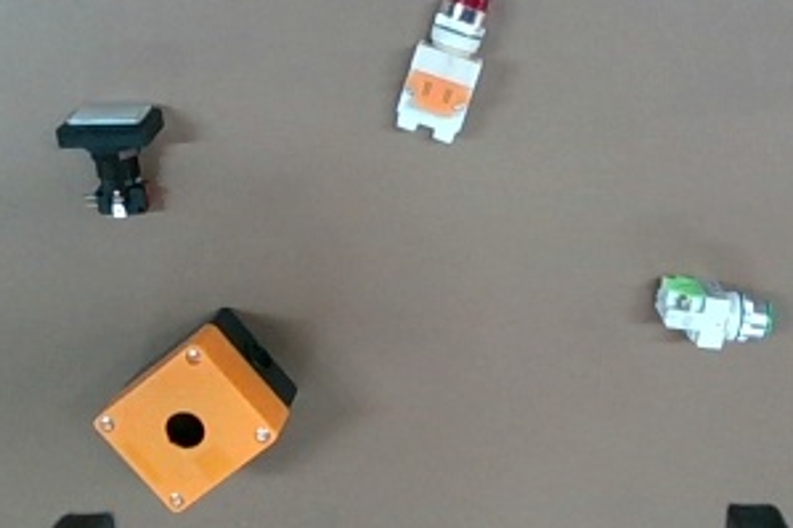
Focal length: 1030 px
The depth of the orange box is five hundred sixty-one millimetres.
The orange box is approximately ninety-six millimetres in width.
